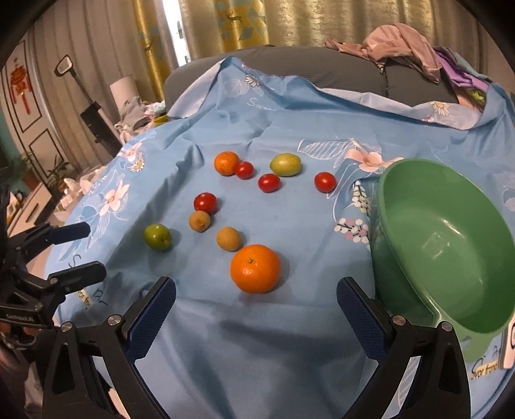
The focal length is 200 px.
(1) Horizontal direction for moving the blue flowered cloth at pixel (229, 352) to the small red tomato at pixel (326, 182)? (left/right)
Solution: right
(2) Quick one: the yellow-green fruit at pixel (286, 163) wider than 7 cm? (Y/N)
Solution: N
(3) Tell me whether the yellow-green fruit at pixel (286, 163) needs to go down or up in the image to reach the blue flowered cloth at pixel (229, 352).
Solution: down
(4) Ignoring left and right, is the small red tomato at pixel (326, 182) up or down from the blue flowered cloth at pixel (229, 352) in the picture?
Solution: up
